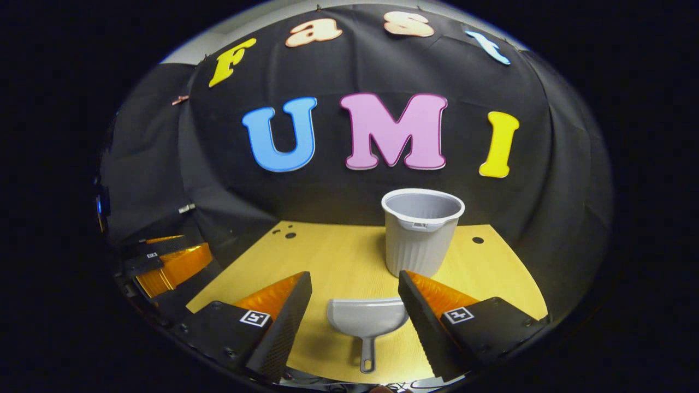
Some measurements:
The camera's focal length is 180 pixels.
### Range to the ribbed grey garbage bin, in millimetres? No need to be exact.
about 357 millimeters

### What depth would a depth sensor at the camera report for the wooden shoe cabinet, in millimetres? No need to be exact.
not visible

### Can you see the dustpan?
yes

